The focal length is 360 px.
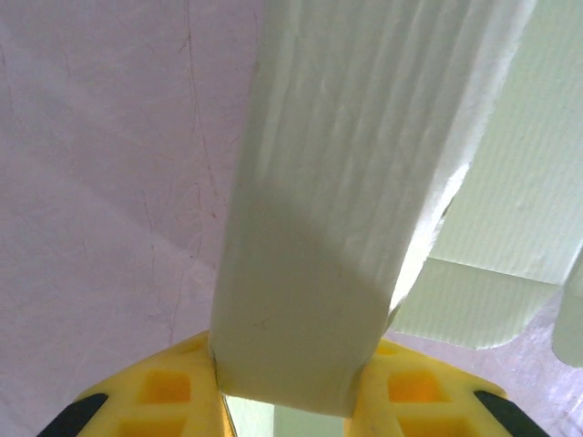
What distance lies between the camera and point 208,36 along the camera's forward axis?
0.472 ft

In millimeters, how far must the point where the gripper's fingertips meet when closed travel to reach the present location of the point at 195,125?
107

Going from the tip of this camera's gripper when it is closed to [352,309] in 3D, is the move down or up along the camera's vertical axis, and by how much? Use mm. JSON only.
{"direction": "up", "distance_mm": 18}

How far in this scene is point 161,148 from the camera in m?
0.159

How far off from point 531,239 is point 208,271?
154mm

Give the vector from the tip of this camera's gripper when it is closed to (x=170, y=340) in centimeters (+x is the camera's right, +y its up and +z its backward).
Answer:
(-6.3, -3.0, -10.0)

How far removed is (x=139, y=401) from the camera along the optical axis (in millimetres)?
61

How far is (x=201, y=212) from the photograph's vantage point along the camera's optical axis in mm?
168

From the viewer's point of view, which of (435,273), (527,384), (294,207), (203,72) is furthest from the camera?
(527,384)

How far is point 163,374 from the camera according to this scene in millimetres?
69

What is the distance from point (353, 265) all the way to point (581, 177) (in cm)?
14.8

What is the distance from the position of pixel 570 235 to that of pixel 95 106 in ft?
0.722

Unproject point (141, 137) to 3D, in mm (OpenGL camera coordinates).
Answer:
(-64, 37, -158)

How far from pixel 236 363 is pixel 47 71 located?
0.498 feet

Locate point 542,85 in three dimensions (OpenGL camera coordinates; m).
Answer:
(0.104, 0.055, -0.144)

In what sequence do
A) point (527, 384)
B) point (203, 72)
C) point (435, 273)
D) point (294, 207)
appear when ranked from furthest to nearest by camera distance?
point (527, 384), point (435, 273), point (203, 72), point (294, 207)

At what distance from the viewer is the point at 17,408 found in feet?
0.698

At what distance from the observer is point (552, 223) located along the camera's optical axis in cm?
16.0

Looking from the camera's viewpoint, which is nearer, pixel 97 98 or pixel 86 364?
pixel 97 98

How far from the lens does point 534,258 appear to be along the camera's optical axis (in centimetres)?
16.6

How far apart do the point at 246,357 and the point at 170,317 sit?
0.422ft

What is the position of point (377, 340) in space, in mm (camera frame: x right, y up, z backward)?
(18, -23, -69)

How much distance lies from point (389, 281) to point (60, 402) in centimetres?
23.3

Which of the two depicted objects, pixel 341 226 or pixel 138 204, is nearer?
pixel 341 226

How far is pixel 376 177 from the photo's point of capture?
0.197 feet

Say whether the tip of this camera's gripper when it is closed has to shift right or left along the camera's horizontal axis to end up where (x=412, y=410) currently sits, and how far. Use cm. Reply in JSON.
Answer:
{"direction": "right", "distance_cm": 2.0}

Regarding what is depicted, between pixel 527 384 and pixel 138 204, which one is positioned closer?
pixel 138 204
